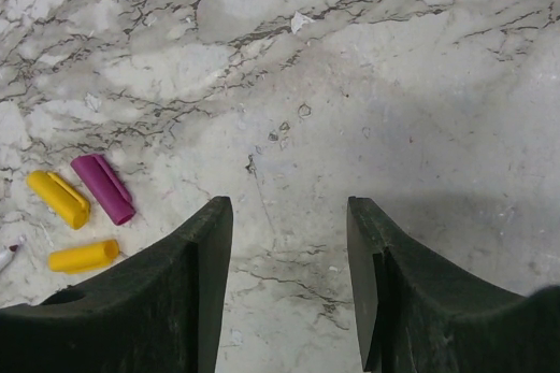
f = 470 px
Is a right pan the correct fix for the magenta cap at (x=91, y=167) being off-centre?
No
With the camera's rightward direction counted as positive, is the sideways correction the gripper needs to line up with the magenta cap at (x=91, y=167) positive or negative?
Negative
